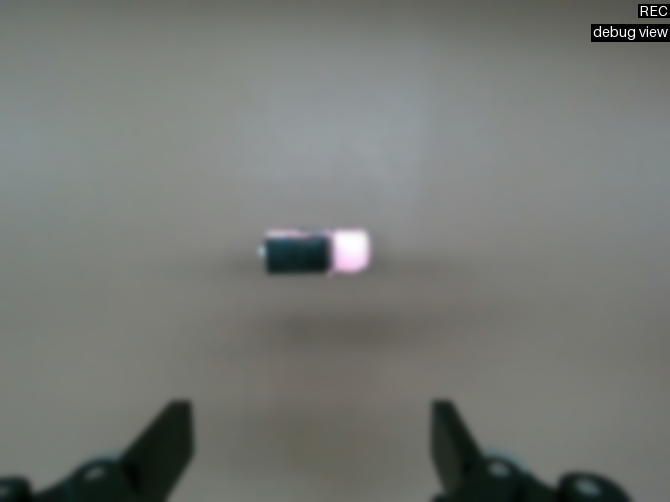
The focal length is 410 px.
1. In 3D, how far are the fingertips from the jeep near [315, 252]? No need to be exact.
10 inches, roughly.
